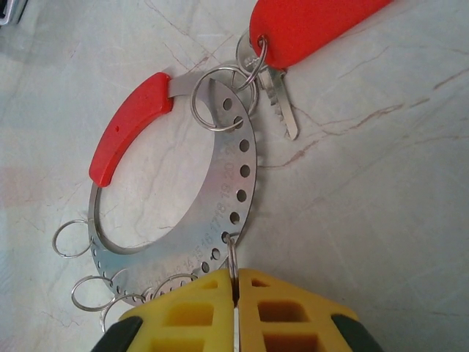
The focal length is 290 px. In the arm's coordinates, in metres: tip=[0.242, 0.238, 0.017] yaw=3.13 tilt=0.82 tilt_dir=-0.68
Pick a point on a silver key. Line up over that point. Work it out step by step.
Silver key: at (271, 77)
Going straight down, the gripper lands at: (250, 279)
Offset right in the picture ~ 0.011 m
Offset up in the picture ~ 0.066 m
Picture right, in the arm's axes = (cos(yaw), sin(yaw)) = (cos(3.13), sin(3.13)) = (-1.000, 0.012)
Picture up, in the arm's axes = (-sin(yaw), cos(yaw)) = (-0.012, -1.000)
Move = offset right * picture right + offset up * picture up = 0.011 * (-1.000, 0.012) + 0.066 * (-0.012, -1.000) = (-0.012, -0.066) m
New position = tip + move = (0.242, 0.238) + (-0.012, -0.066) = (0.230, 0.172) m
Length of the move = sqrt((-0.012)**2 + (-0.066)**2) = 0.067 m
Lined up already (within 0.02 m)? 0.067 >= 0.02, so no
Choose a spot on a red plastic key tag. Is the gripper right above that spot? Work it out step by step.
Red plastic key tag: at (297, 27)
Going straight down, the gripper lands at: (250, 279)
Offset right in the picture ~ 0.023 m
Offset up in the picture ~ 0.075 m
Picture right, in the arm's axes = (cos(yaw), sin(yaw)) = (cos(3.13), sin(3.13)) = (-1.000, 0.012)
Picture up, in the arm's axes = (-sin(yaw), cos(yaw)) = (-0.012, -1.000)
Move = offset right * picture right + offset up * picture up = 0.023 * (-1.000, 0.012) + 0.075 * (-0.012, -1.000) = (-0.024, -0.075) m
New position = tip + move = (0.242, 0.238) + (-0.024, -0.075) = (0.218, 0.163) m
Length of the move = sqrt((-0.024)**2 + (-0.075)**2) = 0.079 m
Lined up (within 0.02 m)? 0.079 >= 0.02, so no
